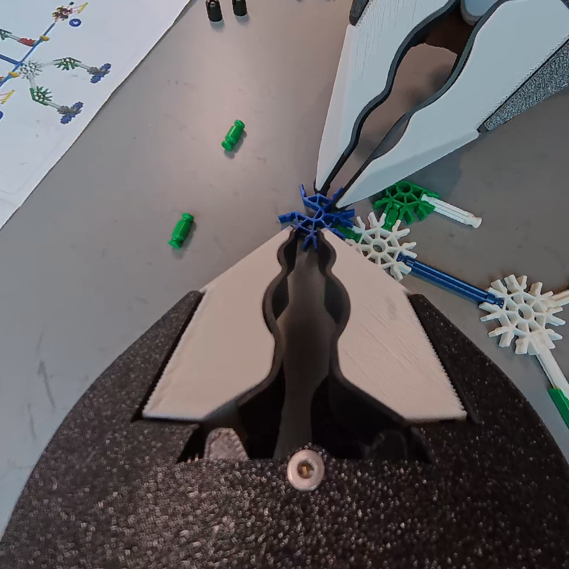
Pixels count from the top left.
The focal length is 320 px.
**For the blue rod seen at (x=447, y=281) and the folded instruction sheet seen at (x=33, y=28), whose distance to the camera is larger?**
That would be the folded instruction sheet.

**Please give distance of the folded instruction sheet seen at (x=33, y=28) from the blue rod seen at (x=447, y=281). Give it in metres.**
About 0.282 metres, straight-line.

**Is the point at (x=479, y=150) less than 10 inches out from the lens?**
yes

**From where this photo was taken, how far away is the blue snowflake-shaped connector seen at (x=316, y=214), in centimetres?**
Somewhere near 15.7 centimetres.

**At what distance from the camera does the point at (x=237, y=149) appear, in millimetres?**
I'd estimate 178 millimetres.

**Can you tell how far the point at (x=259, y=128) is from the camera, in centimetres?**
Its depth is about 18.2 centimetres.

